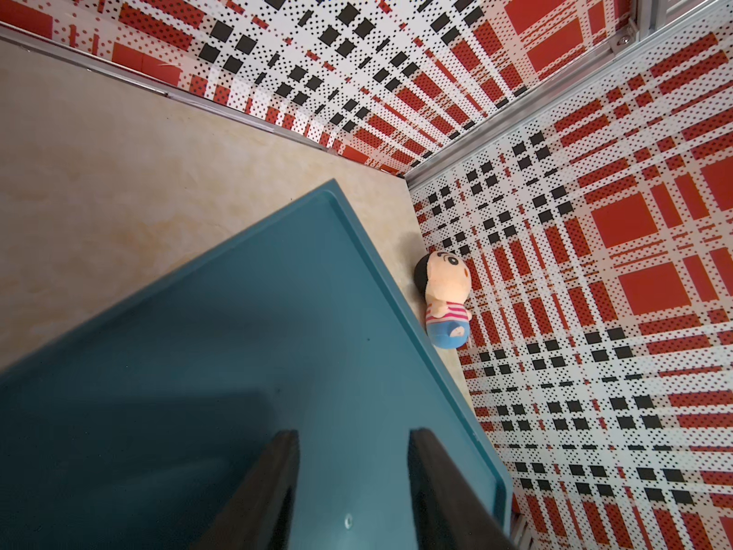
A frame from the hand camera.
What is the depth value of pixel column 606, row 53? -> About 53.6 cm
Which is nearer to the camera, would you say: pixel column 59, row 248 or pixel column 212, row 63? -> Pixel column 59, row 248
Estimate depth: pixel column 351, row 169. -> About 57.5 cm
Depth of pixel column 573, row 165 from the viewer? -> About 59.3 cm
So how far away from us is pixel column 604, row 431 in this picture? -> About 58.1 cm
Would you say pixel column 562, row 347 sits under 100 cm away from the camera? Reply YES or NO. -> YES
